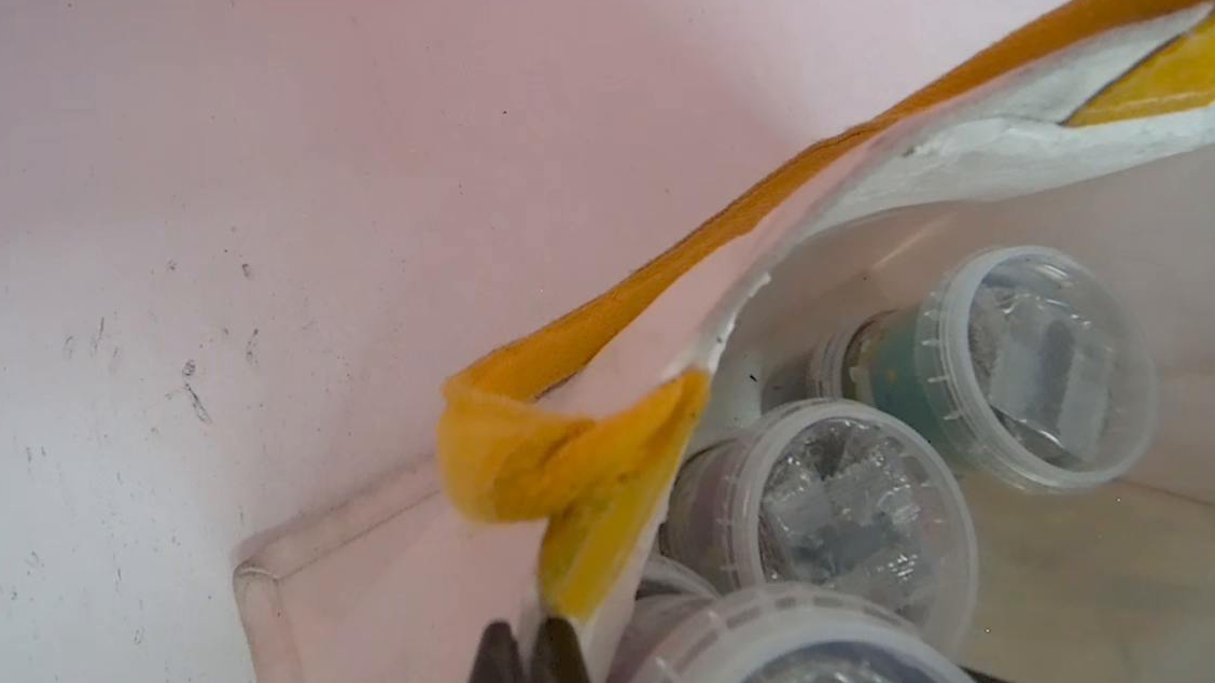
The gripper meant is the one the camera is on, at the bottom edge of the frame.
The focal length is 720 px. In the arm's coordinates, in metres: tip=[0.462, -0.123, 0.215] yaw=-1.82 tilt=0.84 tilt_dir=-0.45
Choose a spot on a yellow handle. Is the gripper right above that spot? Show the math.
Yellow handle: at (527, 463)
Spot straight below the gripper: (403, 584)
Offset right in the picture ≈ 0.001 m
Offset up in the picture ≈ 0.025 m
Picture right, in the arm's axes = (cos(yaw), sin(yaw)) = (cos(-1.82), sin(-1.82)) = (-0.247, -0.969)
Picture up, in the arm's axes = (-sin(yaw), cos(yaw)) = (0.969, -0.247)
Move = offset right · picture right + offset up · picture up = 0.001 · (-0.247, -0.969) + 0.025 · (0.969, -0.247) = (0.024, -0.007) m
Target = tip + move = (0.462, -0.123) + (0.024, -0.007) = (0.486, -0.130) m
Length of the move = √(0.024² + (-0.007)²) = 0.025 m
Lined up (within 0.02 m)? 0.025 ≥ 0.02, so no
